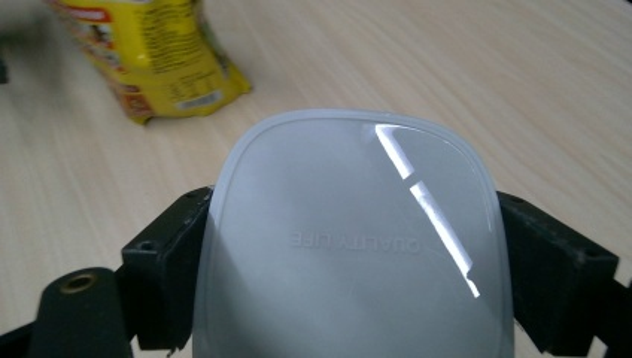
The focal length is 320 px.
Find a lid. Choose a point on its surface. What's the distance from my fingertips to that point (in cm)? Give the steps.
Where the fingertips would meet: pixel (340, 203), depth ≈ 11.2 cm
Lid: pixel (354, 269), depth ≈ 7.8 cm
Ahead = object depth - fingertip depth = 7.8 - 11.2 = -3.4 cm
Right of the fingertips ≈ 0.0 cm
Down from the fingertips ≈ 1.3 cm
Total distance = sqrt(ahead^2 + right^2 + down^2) = sqrt((-3.4)^2 + 0.0^2 + 1.3^2) = 3.6 cm
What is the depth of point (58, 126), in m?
0.256
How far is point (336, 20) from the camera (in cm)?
30.9
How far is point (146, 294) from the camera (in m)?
0.066
